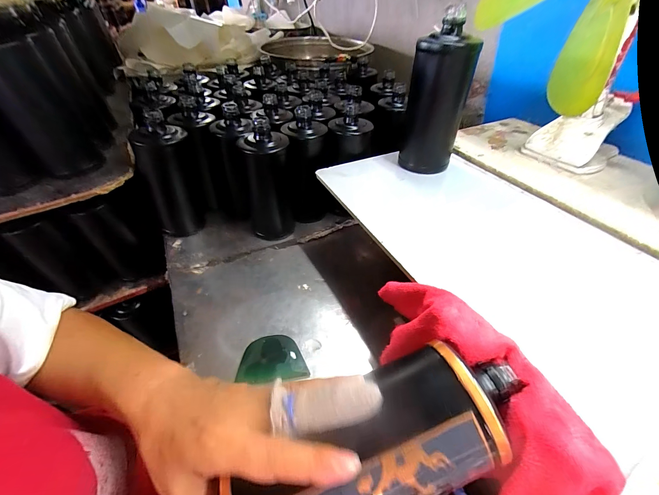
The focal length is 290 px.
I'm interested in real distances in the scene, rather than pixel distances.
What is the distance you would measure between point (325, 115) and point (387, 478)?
52.2 centimetres

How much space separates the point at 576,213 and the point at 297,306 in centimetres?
37.8

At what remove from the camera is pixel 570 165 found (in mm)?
429

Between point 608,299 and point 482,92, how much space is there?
556 millimetres

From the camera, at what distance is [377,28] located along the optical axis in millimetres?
842

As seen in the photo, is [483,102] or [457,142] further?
[483,102]

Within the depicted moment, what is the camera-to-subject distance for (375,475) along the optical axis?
159mm

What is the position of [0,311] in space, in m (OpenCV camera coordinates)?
(-0.243, 0.047, 0.213)

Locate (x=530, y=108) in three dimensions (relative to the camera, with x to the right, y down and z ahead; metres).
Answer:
(0.398, -0.275, 0.575)

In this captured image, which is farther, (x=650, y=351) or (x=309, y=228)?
(x=309, y=228)

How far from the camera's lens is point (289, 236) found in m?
0.526

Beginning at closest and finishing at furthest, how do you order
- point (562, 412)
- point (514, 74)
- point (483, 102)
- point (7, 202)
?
point (562, 412) < point (7, 202) < point (514, 74) < point (483, 102)

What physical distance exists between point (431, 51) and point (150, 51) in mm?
900

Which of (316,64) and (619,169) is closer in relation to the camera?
(619,169)

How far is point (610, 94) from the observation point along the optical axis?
42.8 centimetres

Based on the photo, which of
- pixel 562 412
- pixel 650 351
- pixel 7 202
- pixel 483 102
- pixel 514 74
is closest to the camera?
pixel 562 412

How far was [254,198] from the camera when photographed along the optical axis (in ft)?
1.747

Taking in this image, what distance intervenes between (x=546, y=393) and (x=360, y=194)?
1.171 ft

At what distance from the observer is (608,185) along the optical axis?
1.323 feet

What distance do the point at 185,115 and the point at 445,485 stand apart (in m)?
0.567

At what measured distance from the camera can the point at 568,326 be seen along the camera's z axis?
0.890ft

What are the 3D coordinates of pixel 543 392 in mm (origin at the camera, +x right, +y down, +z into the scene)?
(137, 93, 185)

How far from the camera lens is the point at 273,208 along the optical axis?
55.2cm
